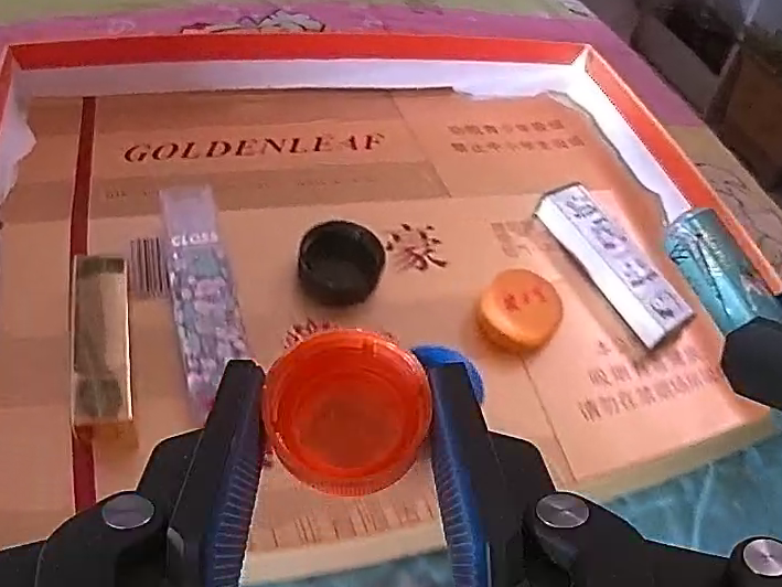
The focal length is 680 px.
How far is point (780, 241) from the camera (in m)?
0.312
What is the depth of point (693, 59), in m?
1.478
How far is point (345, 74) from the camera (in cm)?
33.0
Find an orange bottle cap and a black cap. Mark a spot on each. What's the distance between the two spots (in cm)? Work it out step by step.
Orange bottle cap: at (349, 402), depth ≈ 12.3 cm
Black cap: at (342, 257), depth ≈ 24.1 cm
Difference in the image plane ≈ 1.8 cm
Depth difference = 24.1 − 12.3 = 11.8 cm
Total distance = √(difference in the image plane² + depth difference²) = √(1.8² + 11.8²) = 11.9 cm
